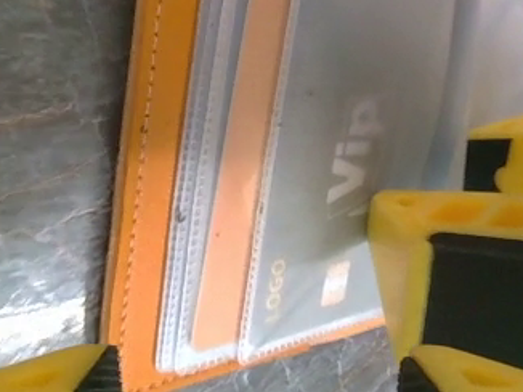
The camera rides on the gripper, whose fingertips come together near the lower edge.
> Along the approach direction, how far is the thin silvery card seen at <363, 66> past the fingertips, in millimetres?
About 65 mm.
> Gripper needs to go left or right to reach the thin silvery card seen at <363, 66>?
Right, I think.
